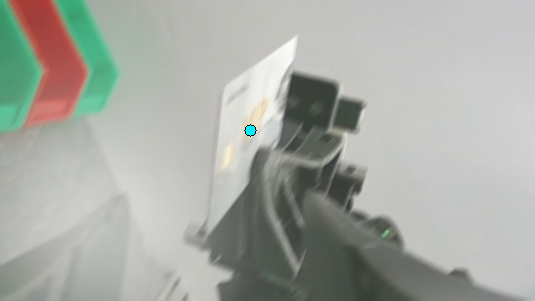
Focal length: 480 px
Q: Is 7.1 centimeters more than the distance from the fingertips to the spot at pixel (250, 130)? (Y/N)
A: Y
